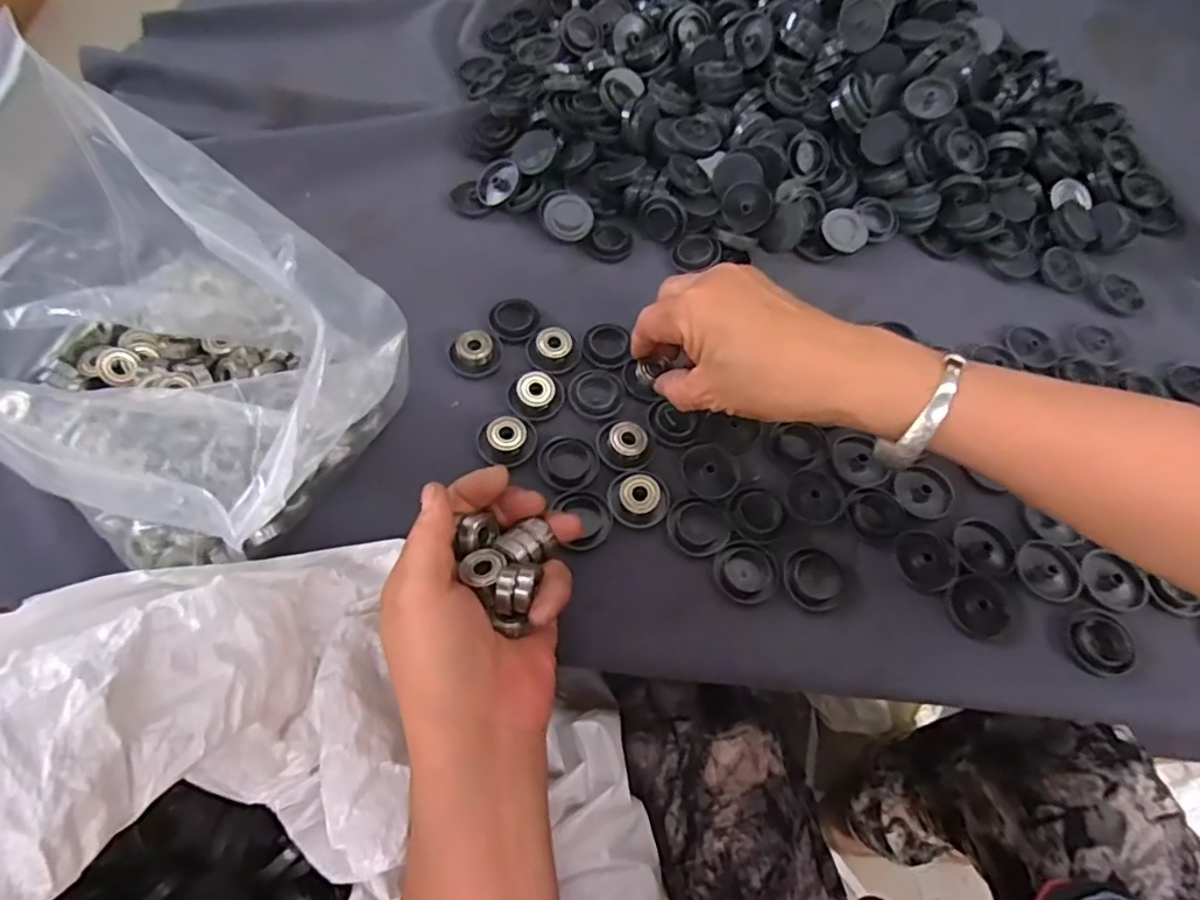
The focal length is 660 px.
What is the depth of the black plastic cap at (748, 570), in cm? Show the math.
Edge pixels: (712, 573), (776, 573)
True size ≈ 3.3 cm
Size in pixels = 776 − 712 = 64 px
Depth = focal length × true size / size in pixels = 660 × 3.3 / 64 = 34.0 cm
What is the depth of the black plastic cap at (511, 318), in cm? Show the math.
Edge pixels: (488, 320), (540, 320)
True size ≈ 3.3 cm
Size in pixels = 540 − 488 = 52 px
Depth = focal length × true size / size in pixels = 660 × 3.3 / 52 = 41.9 cm
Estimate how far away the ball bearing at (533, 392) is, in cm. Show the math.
Edge pixels: (515, 390), (557, 390)
True size ≈ 2.5 cm
Size in pixels = 557 − 515 = 42 px
Depth = focal length × true size / size in pixels = 660 × 2.5 / 42 = 39.3 cm
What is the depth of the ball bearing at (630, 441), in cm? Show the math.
Edge pixels: (607, 440), (649, 440)
True size ≈ 2.4 cm
Size in pixels = 649 − 607 = 42 px
Depth = focal length × true size / size in pixels = 660 × 2.4 / 42 = 37.7 cm
